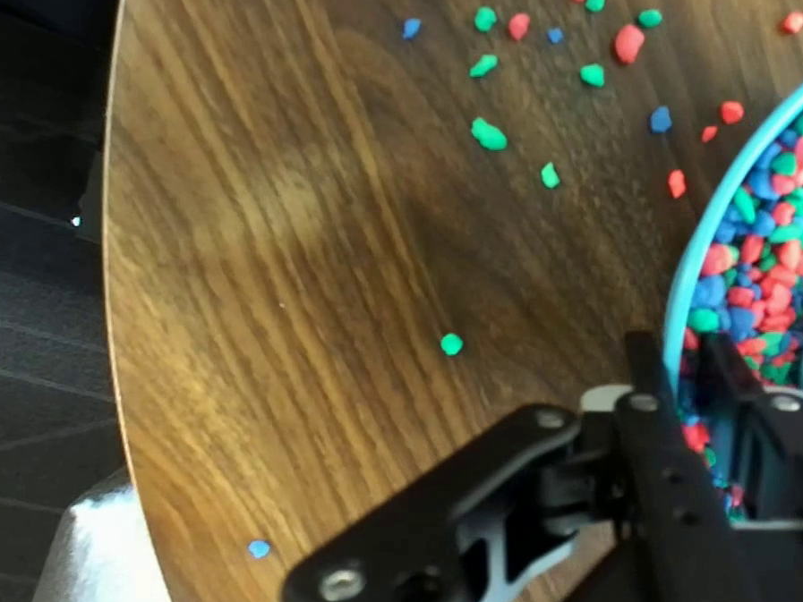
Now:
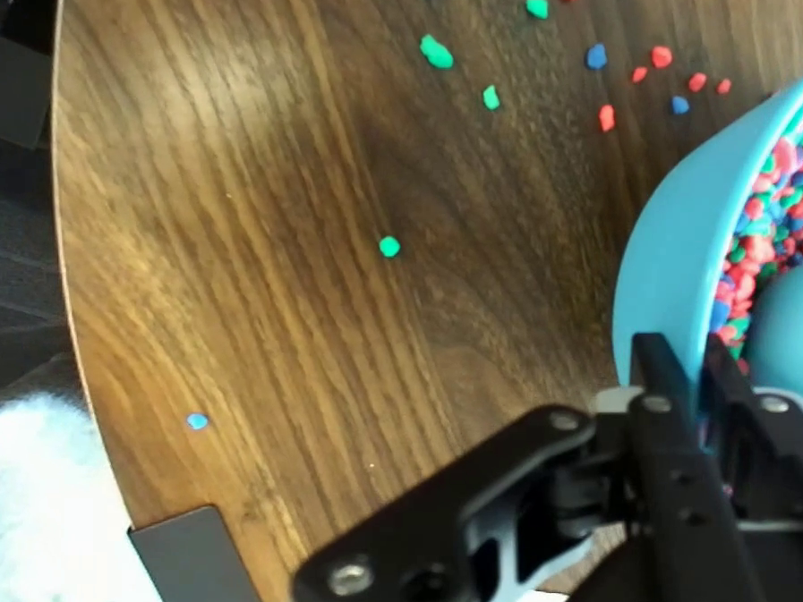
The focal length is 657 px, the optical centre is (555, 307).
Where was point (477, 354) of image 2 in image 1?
hidden
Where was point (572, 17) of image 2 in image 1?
[630, 81]
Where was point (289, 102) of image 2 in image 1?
[339, 203]
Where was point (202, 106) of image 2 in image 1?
[252, 217]
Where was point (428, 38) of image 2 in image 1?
[479, 121]
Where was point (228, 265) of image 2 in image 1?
[284, 378]
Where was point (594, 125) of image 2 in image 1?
[664, 193]
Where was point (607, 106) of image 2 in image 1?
[676, 171]
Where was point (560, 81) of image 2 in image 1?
[623, 150]
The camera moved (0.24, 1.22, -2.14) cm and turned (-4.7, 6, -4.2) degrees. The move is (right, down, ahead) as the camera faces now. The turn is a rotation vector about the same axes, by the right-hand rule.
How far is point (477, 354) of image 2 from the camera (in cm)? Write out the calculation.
Same point in image 1: hidden, so can't triangulate
Depth by eye ≈ 24.1 cm
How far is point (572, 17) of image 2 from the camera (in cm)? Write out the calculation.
Same point in image 1: (630, 81)
Lens distortion: small
Without the rotation = (630, 81) rotated by (4.7, -6, 4.2) degrees = (581, 25)
Parallax in x = 581 - 572 = 9 px, too small to triangulate
Depth by eye ≈ 22.2 cm
